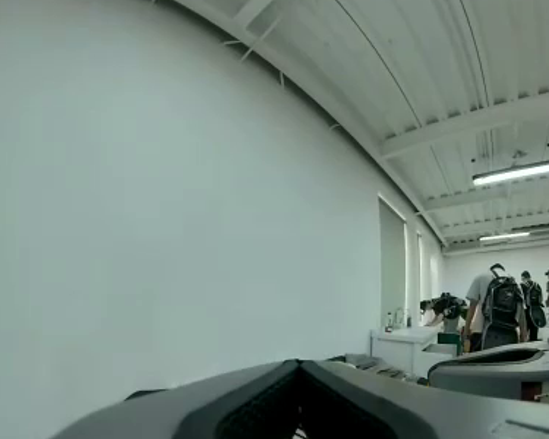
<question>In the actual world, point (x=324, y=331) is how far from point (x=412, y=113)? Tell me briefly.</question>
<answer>roughly 210 cm</answer>
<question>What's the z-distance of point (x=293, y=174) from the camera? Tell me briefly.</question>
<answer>Approximately 151 cm.</answer>
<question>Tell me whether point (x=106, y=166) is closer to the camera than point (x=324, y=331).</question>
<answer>Yep</answer>
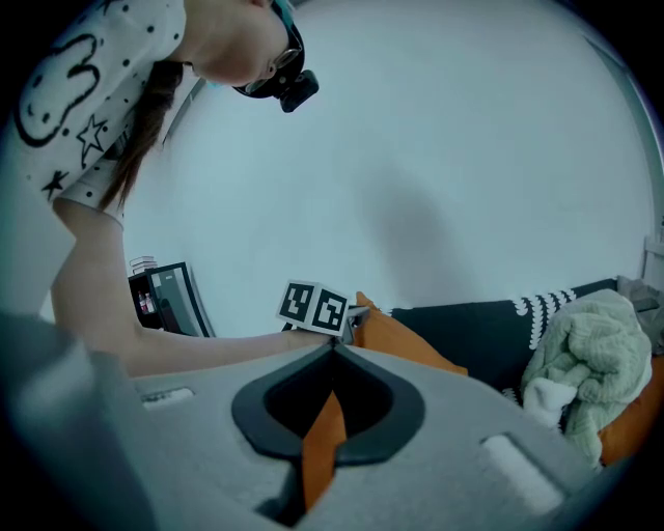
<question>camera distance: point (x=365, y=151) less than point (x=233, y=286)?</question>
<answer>Yep</answer>
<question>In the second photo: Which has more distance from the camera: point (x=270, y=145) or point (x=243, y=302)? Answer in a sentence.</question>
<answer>Point (x=243, y=302) sits farther back.</answer>
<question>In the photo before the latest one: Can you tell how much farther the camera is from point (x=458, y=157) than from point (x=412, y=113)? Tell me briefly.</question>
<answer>By about 35 cm.</answer>
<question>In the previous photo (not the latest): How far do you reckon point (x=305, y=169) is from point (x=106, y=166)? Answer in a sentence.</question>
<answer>It's about 122 cm.</answer>
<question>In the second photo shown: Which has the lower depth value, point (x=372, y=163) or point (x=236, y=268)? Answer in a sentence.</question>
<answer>Point (x=372, y=163) is in front.</answer>
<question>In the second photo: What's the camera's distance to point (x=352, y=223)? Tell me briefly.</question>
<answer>About 52 cm from the camera.</answer>
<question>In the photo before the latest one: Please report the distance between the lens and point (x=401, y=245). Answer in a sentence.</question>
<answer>Point (x=401, y=245) sits about 315 cm away.</answer>
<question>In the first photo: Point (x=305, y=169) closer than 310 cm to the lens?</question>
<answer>Yep</answer>
